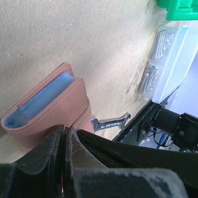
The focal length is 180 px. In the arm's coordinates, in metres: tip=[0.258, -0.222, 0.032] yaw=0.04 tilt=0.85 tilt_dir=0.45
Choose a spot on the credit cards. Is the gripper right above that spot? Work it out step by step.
Credit cards: at (38, 102)
Spot straight below the gripper: (64, 129)
Gap right in the picture ≈ -0.011 m
Gap up in the picture ≈ 0.023 m
Picture right, in the arm's axes = (cos(yaw), sin(yaw)) = (cos(0.04), sin(0.04)) = (0.999, 0.040)
Picture up, in the arm's axes = (-sin(yaw), cos(yaw)) = (-0.040, 0.999)
Move = gap right × picture right + gap up × picture up = -0.011 × (0.999, 0.040) + 0.023 × (-0.040, 0.999) = (-0.012, 0.023) m
Goal = tip + move = (0.258, -0.222) + (-0.012, 0.023) = (0.246, -0.199) m
Distance to move = √((-0.012)² + 0.023²) = 0.026 m
Lined up (within 0.02 m)? 0.026 ≥ 0.02, so no
